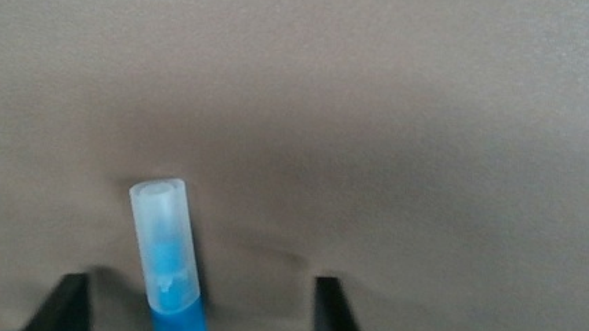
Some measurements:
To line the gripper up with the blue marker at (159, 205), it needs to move 0.012 meters to the left.
